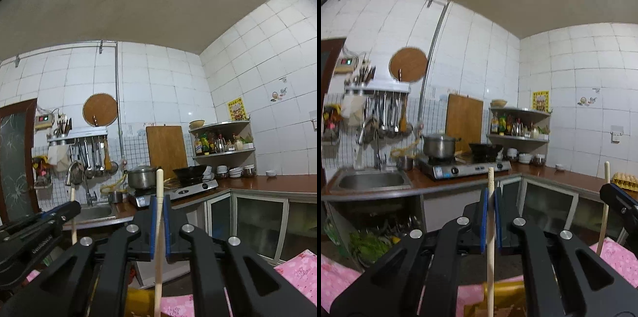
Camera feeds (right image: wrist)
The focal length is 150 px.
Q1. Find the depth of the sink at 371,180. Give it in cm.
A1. 75.7 cm from the camera.

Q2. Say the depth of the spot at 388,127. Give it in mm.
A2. 965 mm, roughly.

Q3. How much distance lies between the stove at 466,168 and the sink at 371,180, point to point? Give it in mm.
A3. About 650 mm apart.

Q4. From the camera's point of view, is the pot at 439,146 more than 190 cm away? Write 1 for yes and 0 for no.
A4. 0

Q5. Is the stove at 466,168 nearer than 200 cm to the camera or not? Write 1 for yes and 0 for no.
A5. 1

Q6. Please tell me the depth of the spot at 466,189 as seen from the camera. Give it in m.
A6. It's roughly 1.021 m from the lens.

